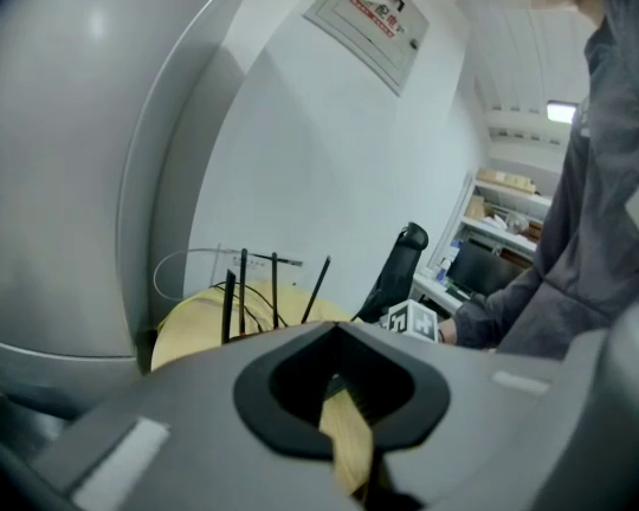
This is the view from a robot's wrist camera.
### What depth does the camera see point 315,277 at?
~73 cm.

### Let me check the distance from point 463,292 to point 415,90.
~136 cm.

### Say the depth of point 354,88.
~43 cm.

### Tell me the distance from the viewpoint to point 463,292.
~112 cm.

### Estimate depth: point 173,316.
~33 cm.

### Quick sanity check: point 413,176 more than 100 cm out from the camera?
No.

